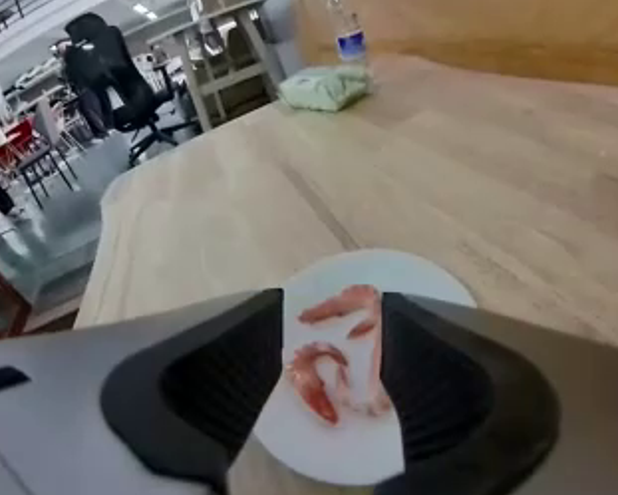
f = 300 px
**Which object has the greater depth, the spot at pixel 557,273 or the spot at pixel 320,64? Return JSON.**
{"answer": "spot at pixel 320,64"}

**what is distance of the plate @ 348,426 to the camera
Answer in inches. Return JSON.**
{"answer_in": 6.8}

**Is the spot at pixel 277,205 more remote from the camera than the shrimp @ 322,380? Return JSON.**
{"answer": true}

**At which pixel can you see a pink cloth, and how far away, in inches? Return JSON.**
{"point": null, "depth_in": null}

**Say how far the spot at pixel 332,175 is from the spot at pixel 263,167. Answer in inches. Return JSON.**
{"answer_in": 5.2}

